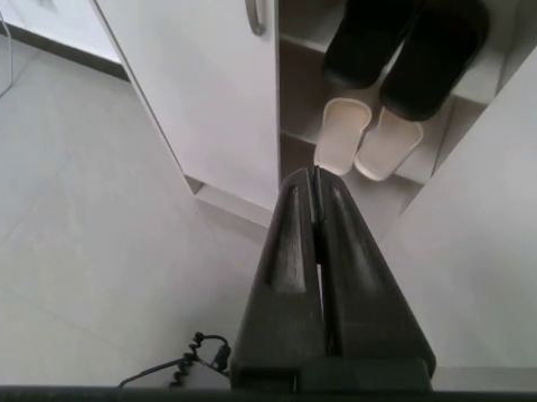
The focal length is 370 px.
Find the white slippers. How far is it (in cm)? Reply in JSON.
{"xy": [370, 136], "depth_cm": 72.6}
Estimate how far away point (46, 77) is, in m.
1.32
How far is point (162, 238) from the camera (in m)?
1.08
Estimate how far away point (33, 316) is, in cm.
103.8
